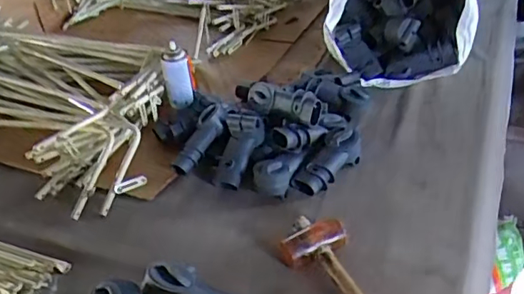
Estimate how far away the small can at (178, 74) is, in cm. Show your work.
Edge pixels: (172, 40), (183, 108)
True size ≈ 15.2 cm
Size in the image = √((183 - 172)² + (108 - 40)²) = 69 px
Focal length ≈ 530 px
Depth = focal length × true size / size in the image = 530 × 15.2 / 69 = 116.8 cm
